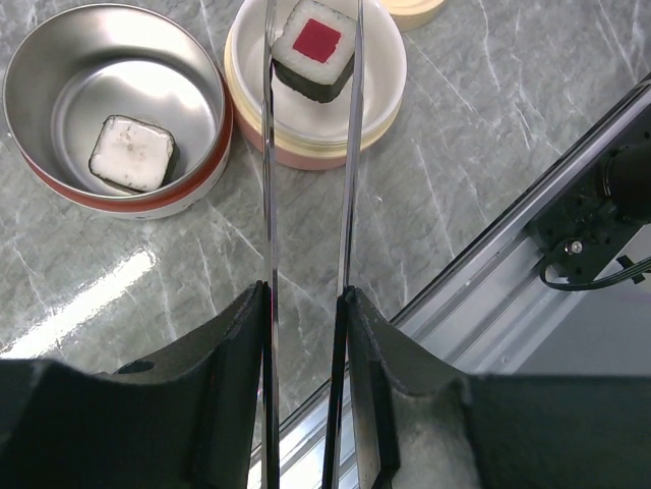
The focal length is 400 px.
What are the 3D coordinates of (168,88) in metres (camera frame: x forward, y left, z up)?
(0.261, 0.103, 0.105)

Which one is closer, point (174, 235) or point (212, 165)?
point (212, 165)

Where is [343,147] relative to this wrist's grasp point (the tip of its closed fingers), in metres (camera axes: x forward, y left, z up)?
(0.094, -0.018, 0.079)

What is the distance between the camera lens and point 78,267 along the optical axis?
0.250m

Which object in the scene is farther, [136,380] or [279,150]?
[279,150]

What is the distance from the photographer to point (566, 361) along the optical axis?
323mm

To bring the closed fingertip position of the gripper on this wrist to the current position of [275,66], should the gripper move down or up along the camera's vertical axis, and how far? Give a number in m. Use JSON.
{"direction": "up", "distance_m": 0.117}

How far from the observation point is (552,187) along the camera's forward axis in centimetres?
33.3

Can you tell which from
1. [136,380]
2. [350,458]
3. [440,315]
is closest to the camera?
[136,380]

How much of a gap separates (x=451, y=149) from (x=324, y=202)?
0.114 m

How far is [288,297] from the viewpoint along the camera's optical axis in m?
0.277

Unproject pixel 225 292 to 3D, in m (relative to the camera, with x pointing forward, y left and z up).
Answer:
(0.268, 0.066, -0.031)

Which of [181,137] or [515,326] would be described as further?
[515,326]

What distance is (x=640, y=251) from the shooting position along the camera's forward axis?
0.339m

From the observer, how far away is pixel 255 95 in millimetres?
244

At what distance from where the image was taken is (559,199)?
1.053 ft

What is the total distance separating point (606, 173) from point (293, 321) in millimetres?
281

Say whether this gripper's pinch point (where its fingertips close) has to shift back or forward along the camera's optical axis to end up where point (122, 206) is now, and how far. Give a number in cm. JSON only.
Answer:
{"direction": "forward", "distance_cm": 6.5}

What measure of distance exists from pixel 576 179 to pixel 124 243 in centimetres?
35.2

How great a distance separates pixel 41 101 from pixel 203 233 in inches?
4.63

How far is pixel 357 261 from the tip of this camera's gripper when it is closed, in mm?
145

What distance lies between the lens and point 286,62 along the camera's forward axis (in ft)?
0.692

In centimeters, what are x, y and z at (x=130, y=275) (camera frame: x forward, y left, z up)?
(25.6, 12.5, -1.8)

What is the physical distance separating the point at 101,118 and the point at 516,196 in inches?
12.29

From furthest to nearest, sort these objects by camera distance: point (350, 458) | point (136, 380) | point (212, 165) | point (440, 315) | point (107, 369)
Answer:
point (440, 315) > point (350, 458) > point (107, 369) > point (212, 165) > point (136, 380)

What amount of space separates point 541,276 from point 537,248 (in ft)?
0.087

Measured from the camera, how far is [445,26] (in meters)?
0.327
